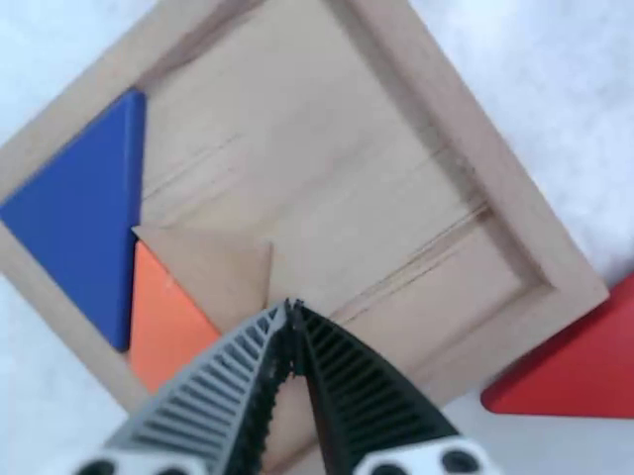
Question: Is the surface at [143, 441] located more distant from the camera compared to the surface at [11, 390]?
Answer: no

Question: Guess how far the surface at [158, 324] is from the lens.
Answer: 11.6 centimetres

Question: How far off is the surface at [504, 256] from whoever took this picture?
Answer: 11.6 centimetres

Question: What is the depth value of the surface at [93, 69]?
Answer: 10.7 centimetres

